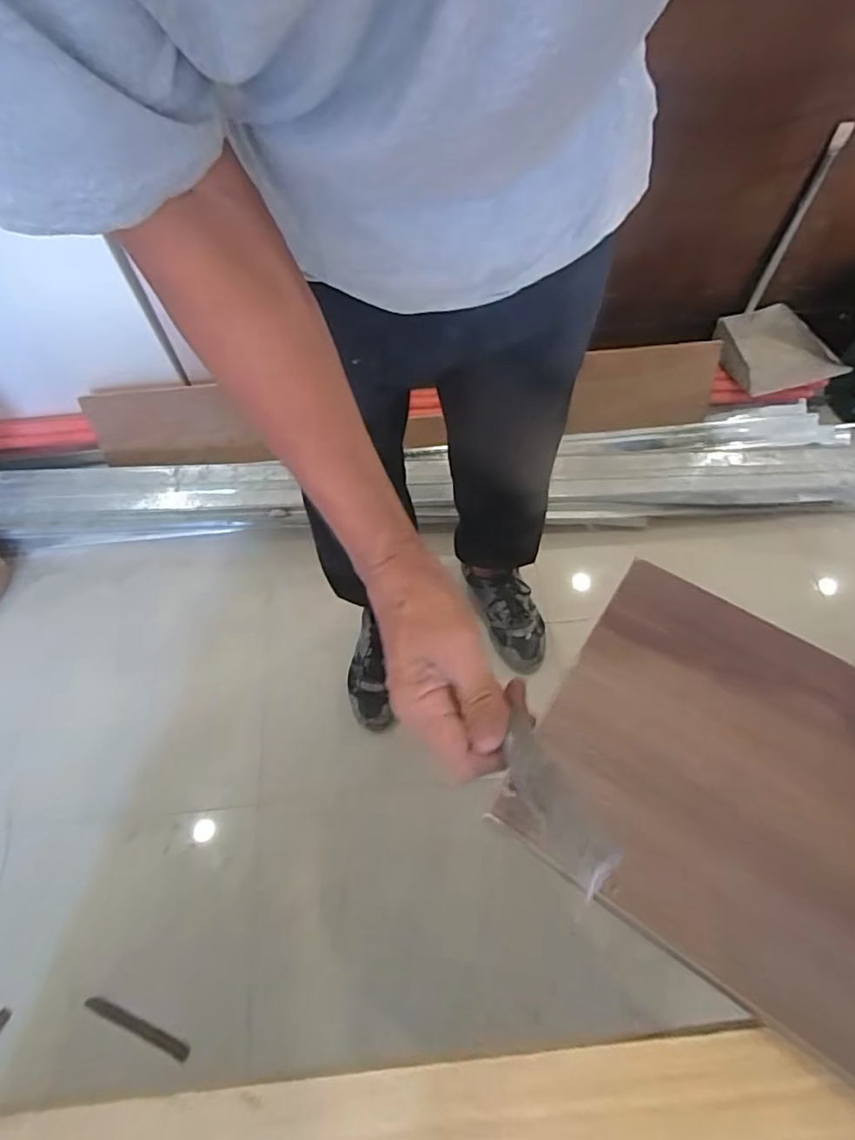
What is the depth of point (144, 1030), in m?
0.883
